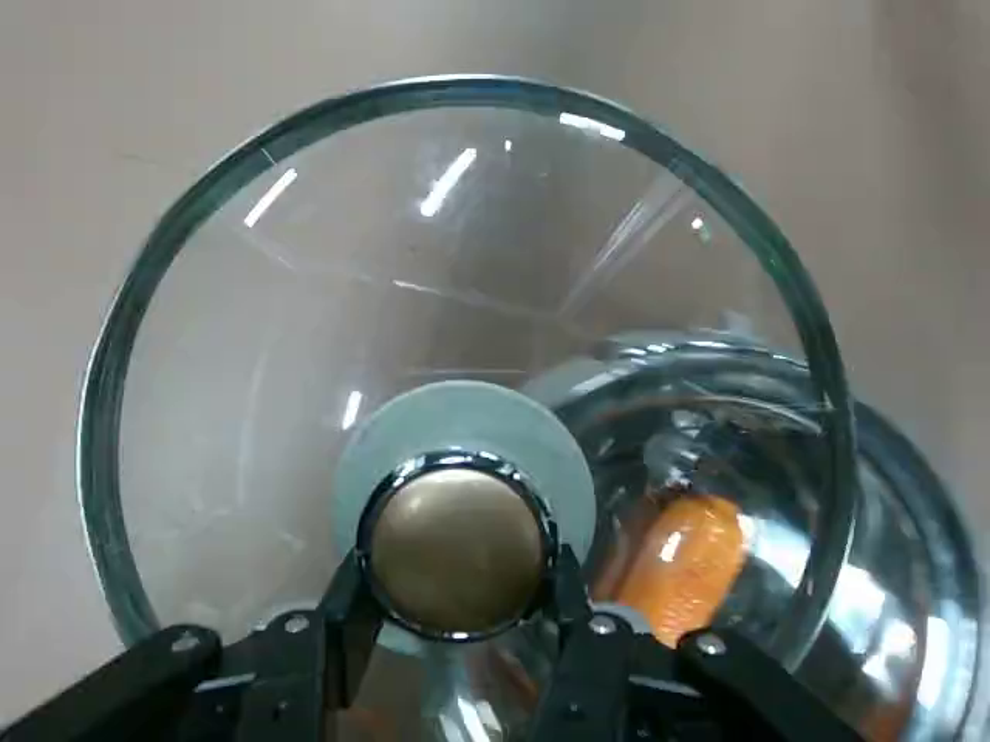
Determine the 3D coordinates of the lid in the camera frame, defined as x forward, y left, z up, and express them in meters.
0.360, 0.048, 0.088
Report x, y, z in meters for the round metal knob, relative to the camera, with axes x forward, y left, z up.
0.131, 0.009, -0.038
